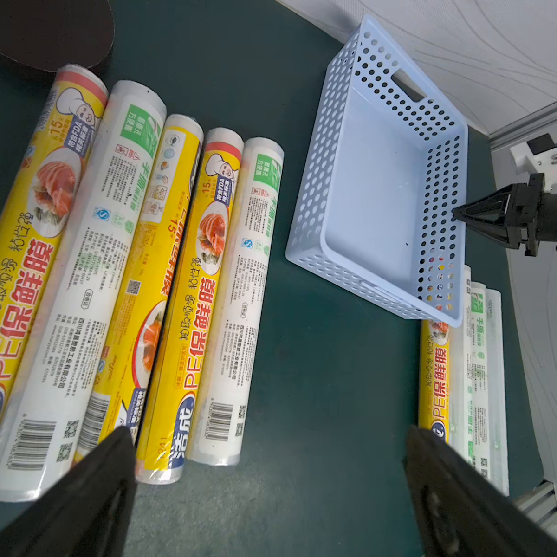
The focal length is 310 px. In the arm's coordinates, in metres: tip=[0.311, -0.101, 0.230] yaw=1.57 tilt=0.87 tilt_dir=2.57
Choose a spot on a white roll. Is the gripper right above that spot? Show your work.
White roll: pixel (36, 439)
Where the gripper would land: (149, 386)
Gap right in the picture ≈ -0.069 m
Gap up in the picture ≈ -0.024 m
Picture right, in the arm's axes = (cos(yaw), sin(yaw)) = (cos(1.57), sin(1.57)) = (0.001, 1.000)
Picture up, in the arm's axes = (-sin(yaw), cos(yaw)) = (-1.000, 0.001)
Move = gap right * picture right + gap up * picture up = -0.069 * (0.001, 1.000) + (-0.024) * (-1.000, 0.001) = (0.024, -0.069) m
Target = tip + move = (0.311, -0.101) + (0.024, -0.069) = (0.335, -0.170) m
Length of the move = sqrt(0.024^2 + (-0.069)^2) = 0.073 m
Lined up (within 0.02 m)? 0.073 >= 0.02, so no
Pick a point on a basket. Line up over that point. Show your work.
Basket: pixel (377, 235)
Where the gripper would land: (149, 386)
Gap right in the picture ≈ 0.311 m
Gap up in the picture ≈ 0.181 m
Picture right, in the arm's axes = (cos(yaw), sin(yaw)) = (cos(1.57), sin(1.57)) = (0.001, 1.000)
Picture up, in the arm's axes = (-sin(yaw), cos(yaw)) = (-1.000, 0.001)
Move = gap right * picture right + gap up * picture up = 0.311 * (0.001, 1.000) + 0.181 * (-1.000, 0.001) = (-0.181, 0.311) m
Target = tip + move = (0.311, -0.101) + (-0.181, 0.311) = (0.130, 0.210) m
Length of the move = sqrt((-0.181)^2 + 0.311^2) = 0.360 m
Lined up before moving (within 0.02 m)? 0.360 >= 0.02, so no
